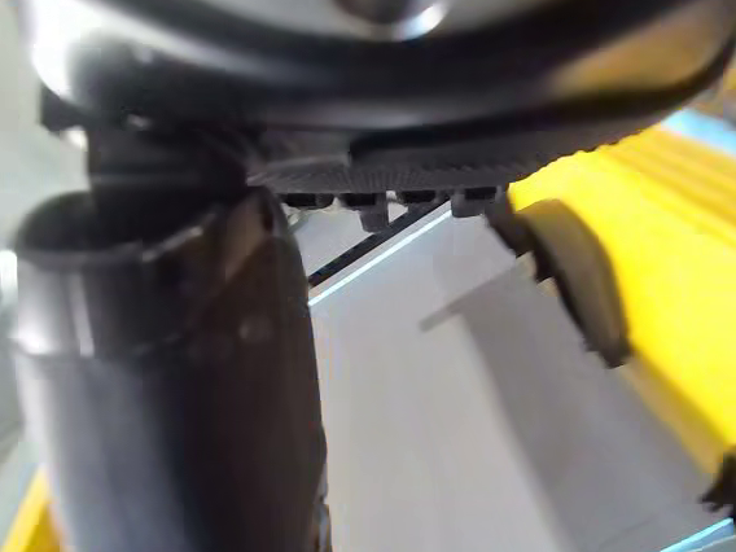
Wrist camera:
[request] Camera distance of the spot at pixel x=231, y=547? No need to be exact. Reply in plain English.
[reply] In camera coordinates, the spot at pixel x=231, y=547 has a depth of 0.05 metres.
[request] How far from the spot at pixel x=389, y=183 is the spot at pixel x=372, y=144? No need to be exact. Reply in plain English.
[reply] The 3D distance between the spot at pixel x=372, y=144 and the spot at pixel x=389, y=183 comes to 0.02 metres.
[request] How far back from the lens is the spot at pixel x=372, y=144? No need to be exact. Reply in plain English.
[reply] In camera coordinates, the spot at pixel x=372, y=144 has a depth of 0.06 metres.
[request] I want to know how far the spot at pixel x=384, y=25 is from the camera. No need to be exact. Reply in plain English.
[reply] Looking through the camera, the spot at pixel x=384, y=25 is about 0.05 metres away.
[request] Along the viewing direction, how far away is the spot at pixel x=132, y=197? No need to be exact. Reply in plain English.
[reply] The spot at pixel x=132, y=197 has a depth from the camera of 0.05 metres.
